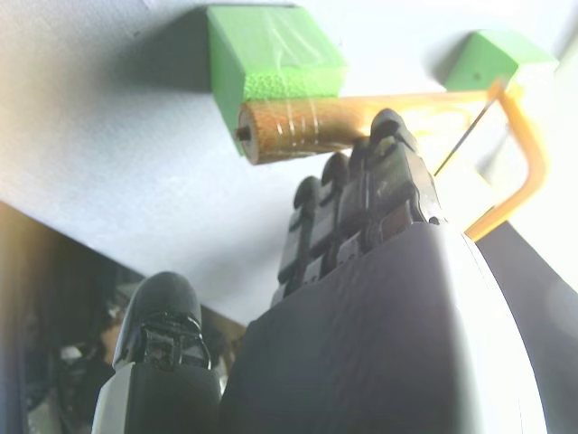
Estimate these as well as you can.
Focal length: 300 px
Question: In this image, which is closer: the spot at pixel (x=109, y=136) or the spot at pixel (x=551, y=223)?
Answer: The spot at pixel (x=109, y=136) is the nearer one.

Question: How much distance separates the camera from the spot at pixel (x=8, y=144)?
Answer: I'd say 17.7 centimeters.

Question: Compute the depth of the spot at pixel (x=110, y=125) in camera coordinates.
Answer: Looks like 19.8 centimeters.

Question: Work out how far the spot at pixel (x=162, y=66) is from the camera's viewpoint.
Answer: 18.4 centimeters or so.

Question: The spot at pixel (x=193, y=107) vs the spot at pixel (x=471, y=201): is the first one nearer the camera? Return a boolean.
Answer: true

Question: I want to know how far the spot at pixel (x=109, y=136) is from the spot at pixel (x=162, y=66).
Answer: Close to 6.2 centimeters.

